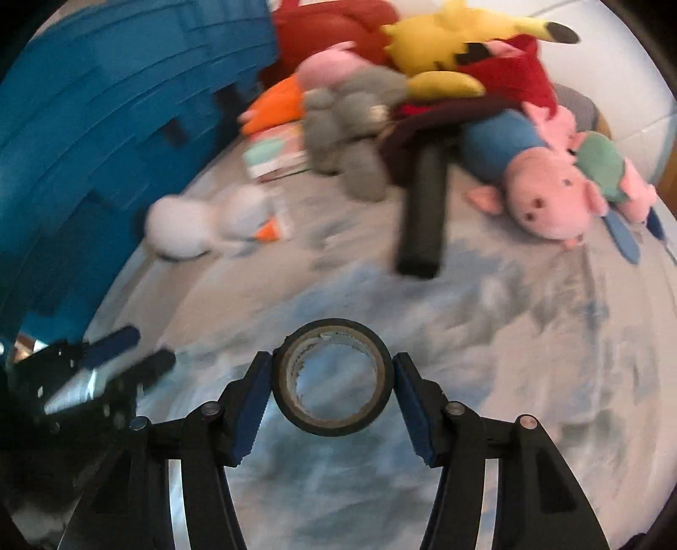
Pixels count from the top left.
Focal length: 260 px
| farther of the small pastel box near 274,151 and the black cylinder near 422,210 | the small pastel box |
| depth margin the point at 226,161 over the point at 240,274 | 106 mm |
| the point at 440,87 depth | 199 mm |
